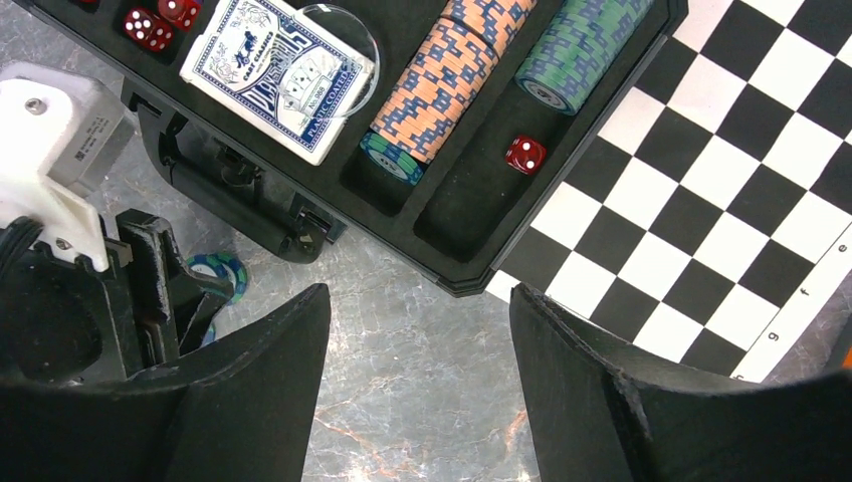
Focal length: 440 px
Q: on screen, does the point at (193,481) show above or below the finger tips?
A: below
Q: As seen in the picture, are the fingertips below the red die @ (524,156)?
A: yes
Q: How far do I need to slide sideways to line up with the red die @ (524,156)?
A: right 0.060 meters
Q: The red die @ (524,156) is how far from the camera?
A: ~0.250 meters
